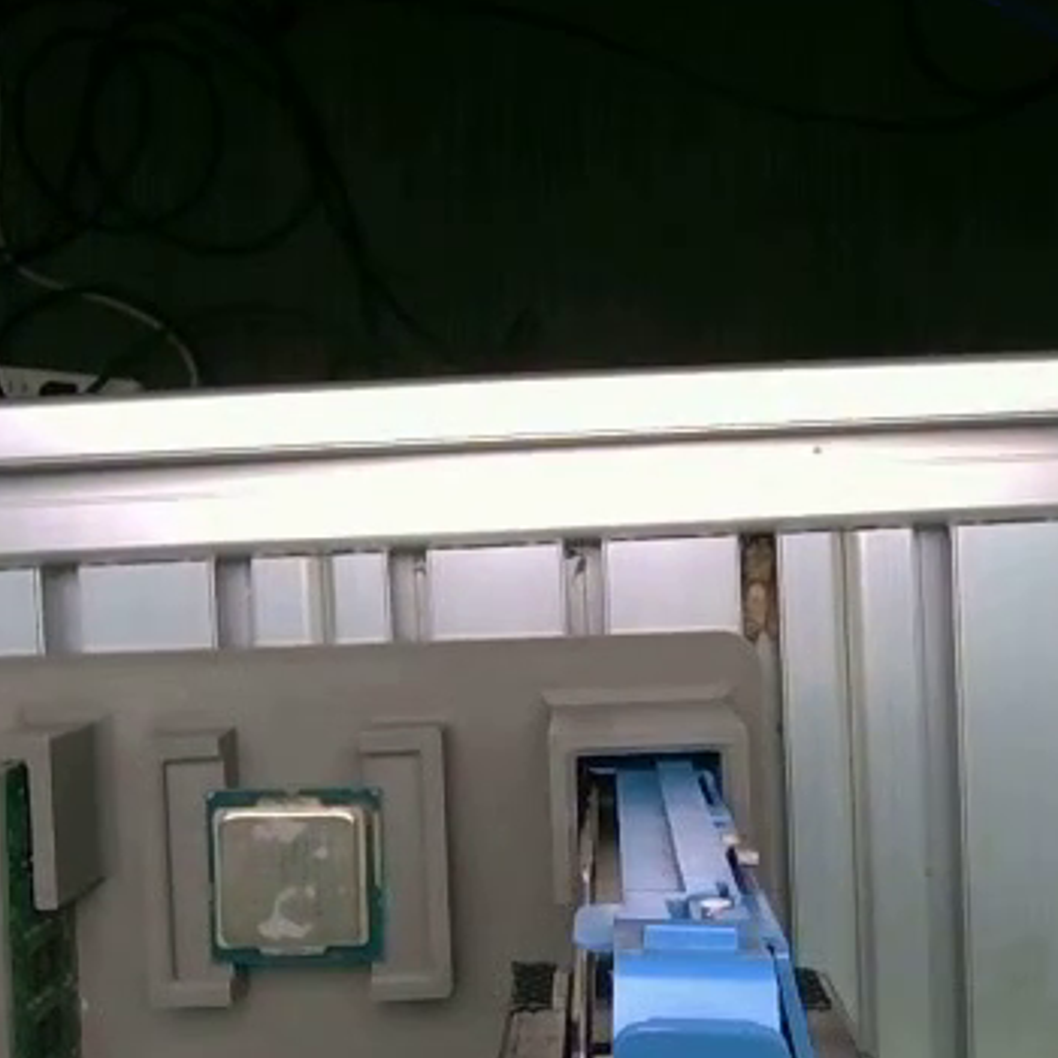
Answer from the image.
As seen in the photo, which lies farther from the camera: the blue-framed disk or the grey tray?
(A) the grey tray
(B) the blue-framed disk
(A)

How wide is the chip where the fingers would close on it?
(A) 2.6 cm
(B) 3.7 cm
(B)

